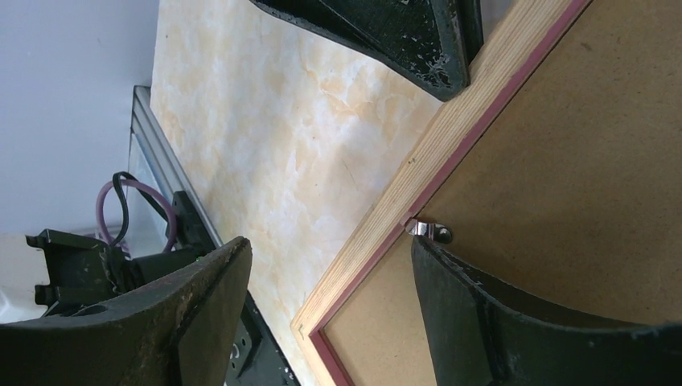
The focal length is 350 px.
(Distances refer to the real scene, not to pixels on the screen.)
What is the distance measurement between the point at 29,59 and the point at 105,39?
3.32 inches

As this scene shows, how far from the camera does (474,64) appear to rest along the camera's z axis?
11.5 cm

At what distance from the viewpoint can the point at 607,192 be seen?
100mm

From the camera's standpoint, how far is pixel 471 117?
0.387 ft

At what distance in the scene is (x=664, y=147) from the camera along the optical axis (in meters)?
0.09

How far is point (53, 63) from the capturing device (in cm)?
42.0

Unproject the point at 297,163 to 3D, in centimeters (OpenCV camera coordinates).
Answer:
(-2.8, -2.1, 22.8)

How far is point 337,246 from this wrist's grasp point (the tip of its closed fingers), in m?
0.06

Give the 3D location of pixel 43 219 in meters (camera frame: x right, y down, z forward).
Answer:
(-0.470, 0.039, 0.541)

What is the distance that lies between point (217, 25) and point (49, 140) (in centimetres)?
35.6

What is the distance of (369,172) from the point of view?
0.18 metres

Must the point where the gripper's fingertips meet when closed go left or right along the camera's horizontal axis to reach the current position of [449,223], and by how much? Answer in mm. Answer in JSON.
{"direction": "right", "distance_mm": 47}

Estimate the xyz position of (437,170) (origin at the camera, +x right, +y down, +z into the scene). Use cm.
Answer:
(3.6, -0.9, 13.0)

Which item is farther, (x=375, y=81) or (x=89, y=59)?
(x=89, y=59)

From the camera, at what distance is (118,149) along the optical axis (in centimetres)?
53.9

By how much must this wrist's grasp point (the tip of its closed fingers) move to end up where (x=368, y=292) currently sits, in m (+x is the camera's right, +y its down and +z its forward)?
(0.018, 0.029, 0.029)

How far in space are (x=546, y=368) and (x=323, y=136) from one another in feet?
0.55

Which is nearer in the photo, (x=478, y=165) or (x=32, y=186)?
(x=478, y=165)

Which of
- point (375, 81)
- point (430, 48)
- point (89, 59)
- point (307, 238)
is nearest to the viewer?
point (430, 48)

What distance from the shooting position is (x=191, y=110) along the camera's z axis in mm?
354

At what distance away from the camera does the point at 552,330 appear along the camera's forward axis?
5.5 cm

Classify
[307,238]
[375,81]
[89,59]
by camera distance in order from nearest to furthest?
[375,81], [307,238], [89,59]

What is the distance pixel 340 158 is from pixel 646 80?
13.4 centimetres

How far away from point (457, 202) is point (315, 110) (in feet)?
0.36

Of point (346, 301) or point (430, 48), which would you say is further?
point (346, 301)

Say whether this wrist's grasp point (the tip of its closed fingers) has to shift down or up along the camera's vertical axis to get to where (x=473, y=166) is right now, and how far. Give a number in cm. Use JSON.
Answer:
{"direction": "up", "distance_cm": 3.1}

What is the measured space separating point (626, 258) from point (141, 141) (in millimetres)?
551
